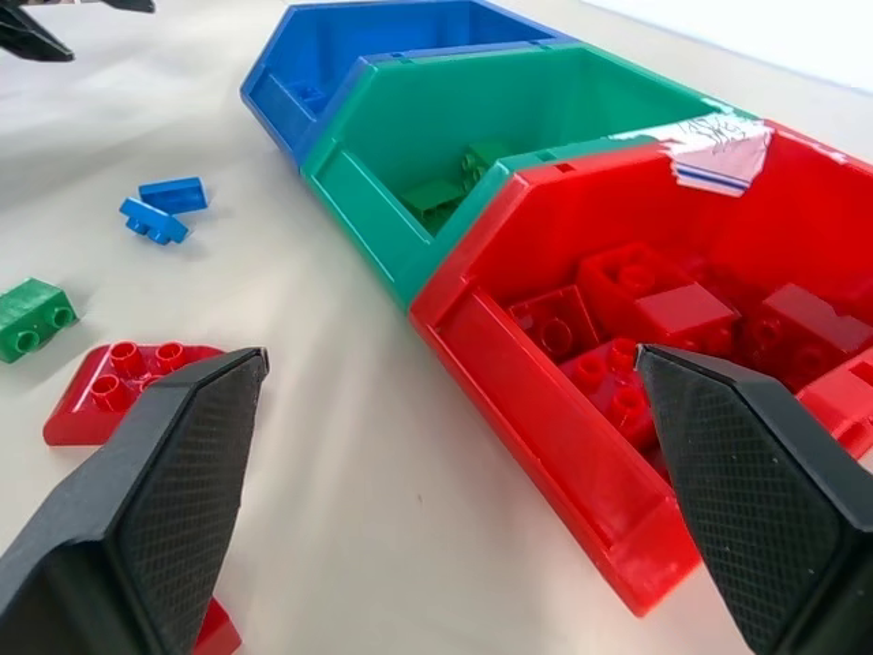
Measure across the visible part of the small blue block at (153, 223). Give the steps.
Real size ≈ 3.4 cm
Opposite edges: (120, 207), (183, 238)
Size in pixels = √((183 − 120)² + (238 − 207)²) = 70 px
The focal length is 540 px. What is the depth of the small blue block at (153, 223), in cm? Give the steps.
Distance from the camera = focal length × real size / size in pixels = 540 × 3.4 / 70 = 26.2 cm
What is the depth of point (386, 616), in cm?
14.7
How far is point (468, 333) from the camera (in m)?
0.19
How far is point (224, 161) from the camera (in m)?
0.34
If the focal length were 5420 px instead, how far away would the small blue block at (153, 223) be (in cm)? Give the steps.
Distance from the camera = focal length × real size / size in pixels = 5420 × 3.4 / 70 = 263.3 cm
